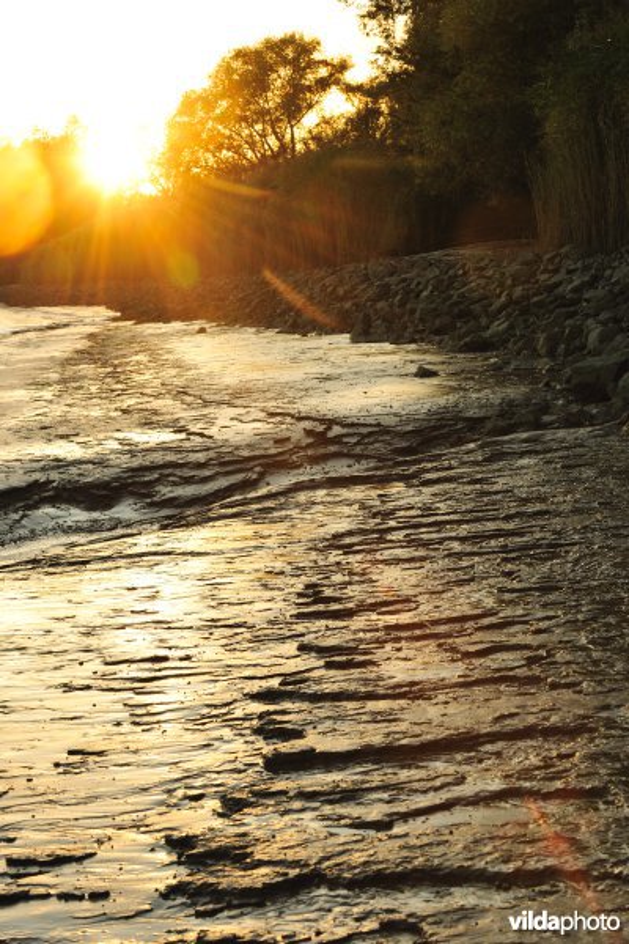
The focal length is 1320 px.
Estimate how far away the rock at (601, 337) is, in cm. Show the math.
Endpoints: (586, 334), (618, 334)
True span ≈ 31.1 cm
Apparent span = 618 - 586 = 32 px
Depth = focal length * true span / apparent span = 1320 * 31.1 / 32 = 1282.9 cm
